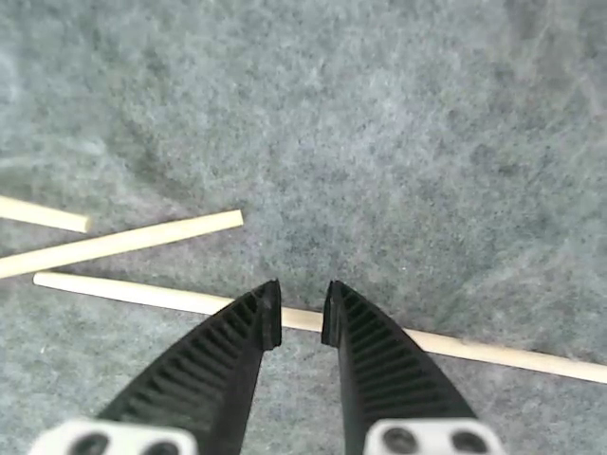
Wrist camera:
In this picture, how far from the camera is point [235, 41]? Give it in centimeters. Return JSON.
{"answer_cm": 11.5}
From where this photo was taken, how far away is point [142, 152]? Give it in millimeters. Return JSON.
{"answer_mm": 121}
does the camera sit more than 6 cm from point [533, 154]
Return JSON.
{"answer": true}
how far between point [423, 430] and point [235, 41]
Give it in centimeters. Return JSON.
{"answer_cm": 10.2}
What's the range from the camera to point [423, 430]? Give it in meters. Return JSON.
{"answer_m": 0.073}
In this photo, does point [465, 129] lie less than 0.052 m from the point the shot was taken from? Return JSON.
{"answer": false}
